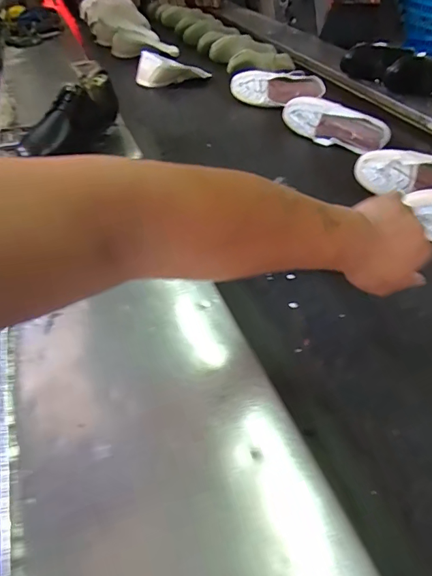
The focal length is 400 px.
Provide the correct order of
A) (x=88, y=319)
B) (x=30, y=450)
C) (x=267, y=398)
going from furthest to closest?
(x=88, y=319) > (x=267, y=398) > (x=30, y=450)

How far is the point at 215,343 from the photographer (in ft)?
1.30

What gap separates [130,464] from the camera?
1.007 feet

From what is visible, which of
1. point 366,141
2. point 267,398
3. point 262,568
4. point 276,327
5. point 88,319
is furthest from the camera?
point 366,141

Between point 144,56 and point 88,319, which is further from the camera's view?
point 144,56

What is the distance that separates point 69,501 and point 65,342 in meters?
0.15

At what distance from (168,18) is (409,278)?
1.95 m

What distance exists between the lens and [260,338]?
433 millimetres

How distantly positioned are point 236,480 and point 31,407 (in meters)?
0.18

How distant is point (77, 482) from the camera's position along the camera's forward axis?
29.7 cm

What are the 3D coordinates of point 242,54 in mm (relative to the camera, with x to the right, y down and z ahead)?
(82, -709, 1219)

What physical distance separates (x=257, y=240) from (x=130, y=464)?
195 mm

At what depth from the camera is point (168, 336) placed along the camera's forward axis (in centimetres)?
39.8

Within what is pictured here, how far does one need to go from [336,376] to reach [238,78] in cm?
90.7

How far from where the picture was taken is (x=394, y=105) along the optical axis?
1.04m

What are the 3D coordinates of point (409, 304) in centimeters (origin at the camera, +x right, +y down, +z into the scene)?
(24.5, 2.0, 50.8)

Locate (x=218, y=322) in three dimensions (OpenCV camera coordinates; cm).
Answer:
(0.3, 3.6, 42.3)

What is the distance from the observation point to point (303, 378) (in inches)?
16.27

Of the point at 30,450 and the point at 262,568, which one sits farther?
the point at 30,450

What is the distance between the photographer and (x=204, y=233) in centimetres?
26.0

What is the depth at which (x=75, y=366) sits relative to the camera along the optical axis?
0.37 metres

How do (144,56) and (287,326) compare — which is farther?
(144,56)

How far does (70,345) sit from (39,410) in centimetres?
7.3
